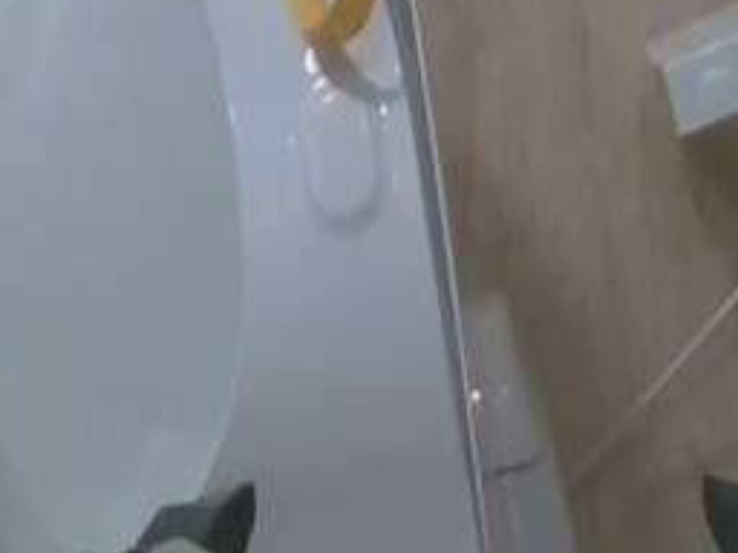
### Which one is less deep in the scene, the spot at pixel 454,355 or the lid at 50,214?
The spot at pixel 454,355.

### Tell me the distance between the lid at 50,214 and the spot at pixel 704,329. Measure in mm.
518mm.

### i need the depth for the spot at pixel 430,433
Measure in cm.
40.2cm.

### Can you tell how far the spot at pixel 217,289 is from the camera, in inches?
19.0in.

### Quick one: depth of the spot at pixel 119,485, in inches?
19.9in.

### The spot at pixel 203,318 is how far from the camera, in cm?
48.6cm.

